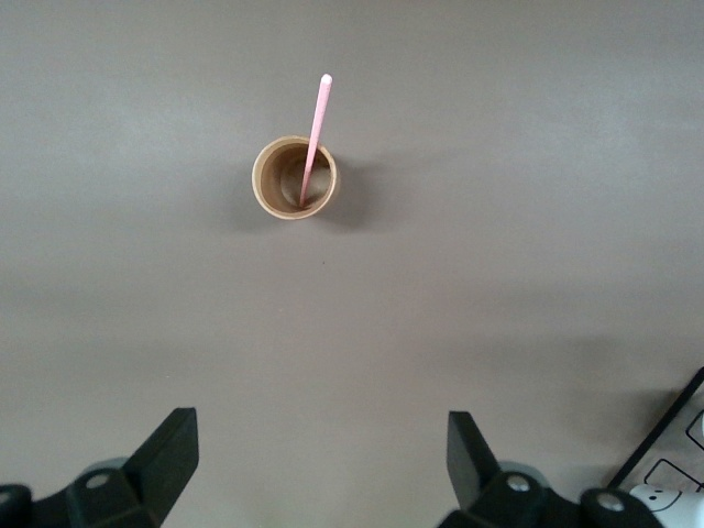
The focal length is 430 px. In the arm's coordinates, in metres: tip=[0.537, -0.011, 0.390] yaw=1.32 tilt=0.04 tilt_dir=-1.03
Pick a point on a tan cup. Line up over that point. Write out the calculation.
Tan cup: pixel (277, 173)
Going straight down, the gripper lands at: (351, 268)
Offset right in the image ≈ -0.082 m
Offset up in the image ≈ 0.119 m
Image right, in the arm's axes = (cos(yaw), sin(yaw)) = (cos(1.32), sin(1.32)) = (0.248, 0.969)
Image up, in the arm's axes = (-sin(yaw), cos(yaw)) = (-0.969, 0.248)
Move = offset right × image right + offset up × image up = -0.082 × (0.248, 0.969) + 0.119 × (-0.969, 0.248) = (-0.136, -0.050) m
New position = tip + move = (0.537, -0.011) + (-0.136, -0.050) = (0.401, -0.061) m
Length of the move = √((-0.136)² + (-0.050)²) = 0.145 m
Already lined up (within 0.02 m)? 0.145 ≥ 0.02, so no
